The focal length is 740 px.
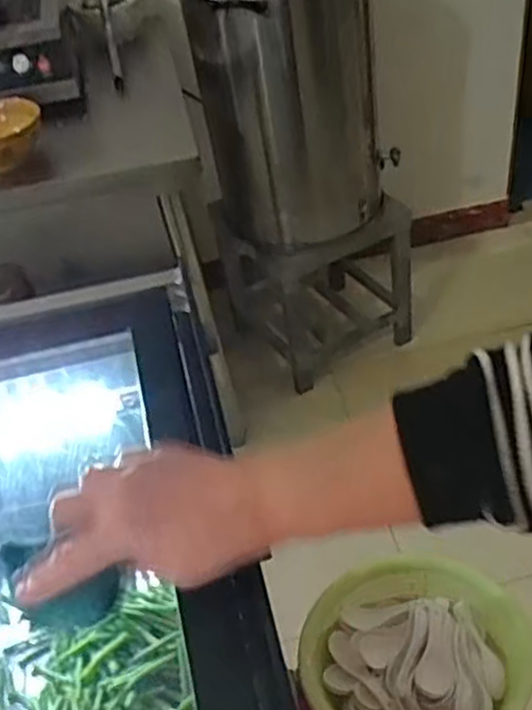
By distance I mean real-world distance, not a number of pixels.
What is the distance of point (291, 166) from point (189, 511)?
1375 millimetres

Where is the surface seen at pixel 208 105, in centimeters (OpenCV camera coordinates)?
(-11.1, -50.5, 166.2)

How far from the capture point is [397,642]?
34.66 inches

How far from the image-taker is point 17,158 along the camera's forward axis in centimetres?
135.0

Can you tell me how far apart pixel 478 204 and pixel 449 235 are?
139 mm

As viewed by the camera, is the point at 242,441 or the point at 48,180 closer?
the point at 48,180

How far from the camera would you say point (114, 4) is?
5.446 feet

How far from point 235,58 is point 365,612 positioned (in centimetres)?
108.7

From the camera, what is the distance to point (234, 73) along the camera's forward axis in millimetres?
1557

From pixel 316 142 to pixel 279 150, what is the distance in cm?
9.6

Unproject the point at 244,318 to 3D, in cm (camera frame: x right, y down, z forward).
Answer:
(-5.5, -9.4, 212.0)

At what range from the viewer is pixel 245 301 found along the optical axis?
2105 millimetres

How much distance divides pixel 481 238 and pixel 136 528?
224.8 centimetres

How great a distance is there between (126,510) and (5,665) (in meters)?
0.334

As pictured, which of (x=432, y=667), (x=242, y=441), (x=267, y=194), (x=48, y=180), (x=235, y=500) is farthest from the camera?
(x=242, y=441)

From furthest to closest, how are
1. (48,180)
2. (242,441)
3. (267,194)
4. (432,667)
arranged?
(242,441), (267,194), (48,180), (432,667)

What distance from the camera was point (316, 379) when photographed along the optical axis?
2.037 m

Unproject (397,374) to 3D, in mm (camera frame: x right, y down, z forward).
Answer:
(370, 57, 2063)

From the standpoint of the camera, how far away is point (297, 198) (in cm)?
175.0

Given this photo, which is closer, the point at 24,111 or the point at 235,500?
the point at 235,500

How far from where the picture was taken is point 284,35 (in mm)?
1483

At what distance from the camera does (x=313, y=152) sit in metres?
1.705

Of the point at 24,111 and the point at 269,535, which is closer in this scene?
the point at 269,535
